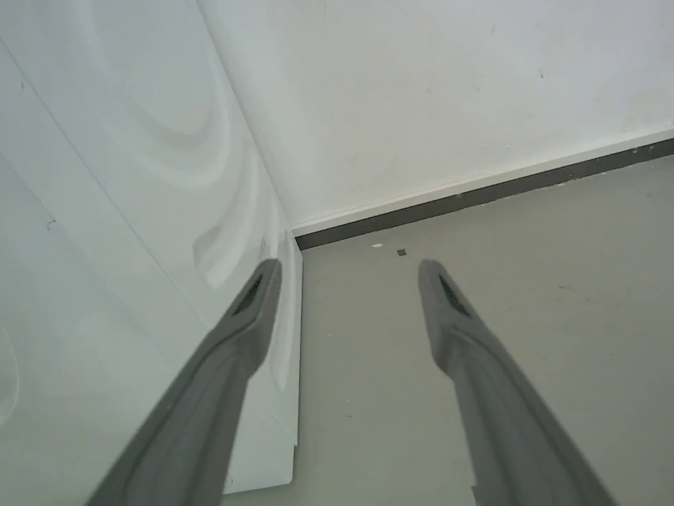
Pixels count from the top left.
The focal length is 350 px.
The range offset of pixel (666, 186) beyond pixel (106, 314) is 17.5 inches.
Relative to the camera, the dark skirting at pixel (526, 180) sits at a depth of 29.9 inches.
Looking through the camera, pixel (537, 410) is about 2.5 inches away.
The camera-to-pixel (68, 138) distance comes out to 8.4 inches.
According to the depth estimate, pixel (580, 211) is 27.1 inches from the camera.
